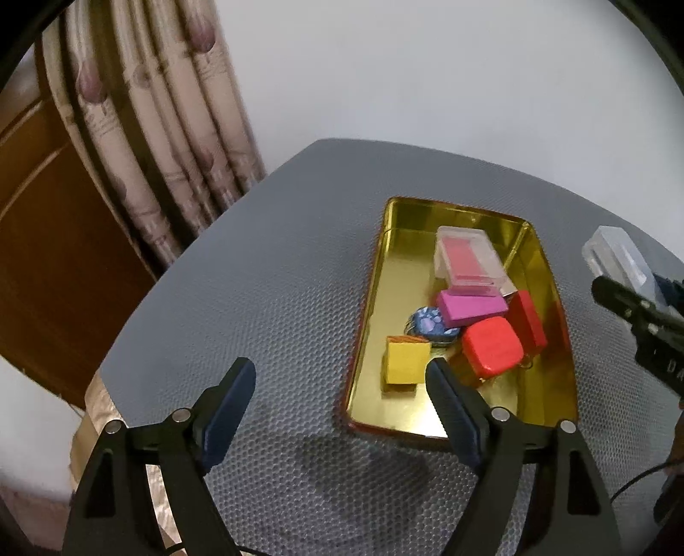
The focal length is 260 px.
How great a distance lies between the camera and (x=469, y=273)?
21.2 centimetres

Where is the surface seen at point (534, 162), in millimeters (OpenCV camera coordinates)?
(384, -258, 375)

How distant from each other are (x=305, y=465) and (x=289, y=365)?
9.5 centimetres

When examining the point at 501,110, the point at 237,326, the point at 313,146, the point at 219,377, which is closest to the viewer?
the point at 219,377

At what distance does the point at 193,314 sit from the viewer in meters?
0.290

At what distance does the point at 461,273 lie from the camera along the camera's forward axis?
0.215 m

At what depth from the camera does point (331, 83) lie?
0.464 metres

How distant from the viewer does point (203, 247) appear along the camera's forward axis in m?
0.370

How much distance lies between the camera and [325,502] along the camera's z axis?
0.158m

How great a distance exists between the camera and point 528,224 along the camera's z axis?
241 mm

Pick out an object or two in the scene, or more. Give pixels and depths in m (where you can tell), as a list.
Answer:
- pink insert [466,257]: 0.225 m
- gold metal tray [372,300]
- red flat block [530,317]: 0.187 m
- white wall [428,77]: 0.366 m
- yellow block [404,359]: 0.189 m
- patterned curtain [141,128]: 0.421 m

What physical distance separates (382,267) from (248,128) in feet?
2.283

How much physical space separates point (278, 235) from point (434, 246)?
0.212m

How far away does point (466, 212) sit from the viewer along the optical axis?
0.898ft

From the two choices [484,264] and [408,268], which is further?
[408,268]

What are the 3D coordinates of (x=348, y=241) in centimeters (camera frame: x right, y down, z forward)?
(1.0, -6.6, 33.6)

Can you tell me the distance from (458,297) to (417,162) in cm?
36.6

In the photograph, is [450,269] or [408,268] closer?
[450,269]
